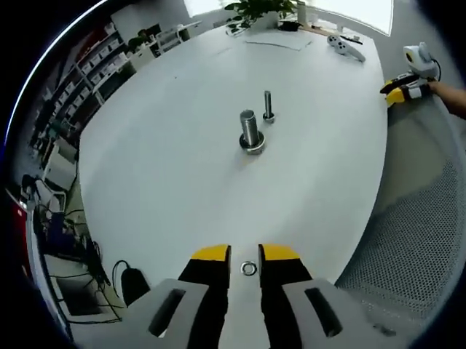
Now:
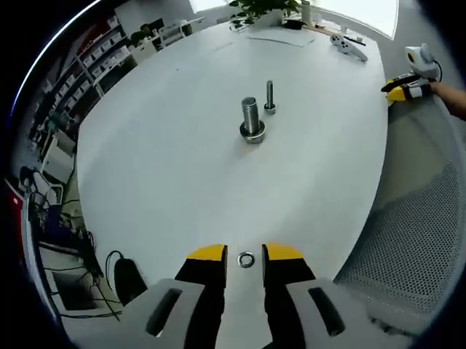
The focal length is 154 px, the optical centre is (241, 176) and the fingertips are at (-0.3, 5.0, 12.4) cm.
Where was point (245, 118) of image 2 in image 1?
[244, 131]
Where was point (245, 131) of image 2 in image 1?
[244, 143]
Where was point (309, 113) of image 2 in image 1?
[308, 119]
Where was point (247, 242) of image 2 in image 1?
[248, 246]
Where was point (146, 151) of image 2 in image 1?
[147, 161]
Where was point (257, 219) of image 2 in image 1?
[258, 226]
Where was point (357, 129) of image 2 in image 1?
[356, 132]
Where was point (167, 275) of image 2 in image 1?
[170, 276]
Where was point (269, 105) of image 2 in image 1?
[268, 114]
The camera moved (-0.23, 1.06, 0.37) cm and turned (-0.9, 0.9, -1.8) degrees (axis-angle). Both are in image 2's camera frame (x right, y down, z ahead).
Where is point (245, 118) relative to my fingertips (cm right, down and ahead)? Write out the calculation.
Match in image 1: (244, 131)
Lens distortion: small
Corrected for the turn = (244, 131) rotated by (0.9, -0.9, 1.8) degrees = (243, 128)
Parallax in y = 128 - 118 = 10 px
Pixels from centre = 128 - 176 = -48 px
Depth = (focal length · move down - pixels from centre · move ahead) / parallax = (154 · 1.06 - (-48) · 0.37) / 10 = (163.24 - (-17.76)) / 10 = 181 / 10 = 18.1 cm
Right of the camera ≈ 0.6 cm
Down from the camera ≈ -7.2 cm
From the fingertips = (right, down, depth) - fingertips = (0.6, -7.2, 18.1) - (-0.3, 5.0, 12.4) = (0.9, -12.2, 5.7) cm
Between the fingers? no
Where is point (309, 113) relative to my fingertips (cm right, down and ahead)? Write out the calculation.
Match in image 1: (308, 119)
Lens distortion: too large to triangulate
Depth ≈ 23.1 cm
Right of the camera ≈ 11.9 cm
Down from the camera ≈ -11.1 cm
From the fingertips = (right, down, depth) - fingertips = (11.9, -11.1, 23.1) - (-0.3, 5.0, 12.4) = (12.2, -16.1, 10.7) cm
Between the fingers? no
